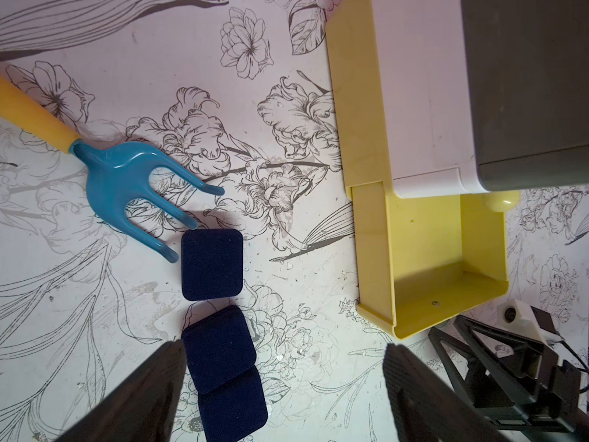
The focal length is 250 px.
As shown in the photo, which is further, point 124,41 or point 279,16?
point 279,16

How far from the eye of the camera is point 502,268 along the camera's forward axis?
0.31 meters

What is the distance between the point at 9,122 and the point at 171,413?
0.24m

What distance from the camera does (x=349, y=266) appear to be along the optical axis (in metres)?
0.30

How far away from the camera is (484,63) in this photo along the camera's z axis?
5.52 inches

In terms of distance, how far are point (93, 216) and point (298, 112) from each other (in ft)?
0.71

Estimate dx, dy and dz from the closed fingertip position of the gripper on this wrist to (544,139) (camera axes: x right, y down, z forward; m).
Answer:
(0.124, -0.086, 0.027)

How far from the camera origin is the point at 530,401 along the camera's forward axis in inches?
9.44

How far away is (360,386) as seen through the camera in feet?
1.03

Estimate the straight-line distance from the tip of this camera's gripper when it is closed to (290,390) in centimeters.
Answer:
22.2

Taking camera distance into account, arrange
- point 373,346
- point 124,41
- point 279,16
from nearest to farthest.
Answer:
point 124,41 → point 279,16 → point 373,346

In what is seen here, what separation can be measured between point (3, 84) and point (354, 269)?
1.126ft

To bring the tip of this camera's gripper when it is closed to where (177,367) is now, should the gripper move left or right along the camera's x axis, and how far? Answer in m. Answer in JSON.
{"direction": "left", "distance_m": 0.037}

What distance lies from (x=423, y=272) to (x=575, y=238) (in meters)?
0.44

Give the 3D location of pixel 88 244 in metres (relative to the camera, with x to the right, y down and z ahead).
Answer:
(-0.172, 0.018, 0.201)

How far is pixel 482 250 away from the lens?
0.33 meters

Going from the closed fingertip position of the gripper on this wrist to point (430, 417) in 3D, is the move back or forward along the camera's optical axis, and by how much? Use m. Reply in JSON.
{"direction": "back", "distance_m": 0.020}

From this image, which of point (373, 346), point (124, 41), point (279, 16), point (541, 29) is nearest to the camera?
point (541, 29)

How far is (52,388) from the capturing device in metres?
0.20

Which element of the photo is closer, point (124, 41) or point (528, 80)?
point (528, 80)

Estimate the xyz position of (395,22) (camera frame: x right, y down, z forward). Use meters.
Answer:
(0.077, -0.142, 0.189)

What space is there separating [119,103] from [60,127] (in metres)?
0.05

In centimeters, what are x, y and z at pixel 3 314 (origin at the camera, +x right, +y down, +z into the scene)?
(-22.1, 6.7, 18.1)

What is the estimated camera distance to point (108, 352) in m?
0.21

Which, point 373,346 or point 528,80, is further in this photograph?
point 373,346

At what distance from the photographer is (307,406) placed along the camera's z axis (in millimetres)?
287

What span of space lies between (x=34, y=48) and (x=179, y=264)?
0.20 meters
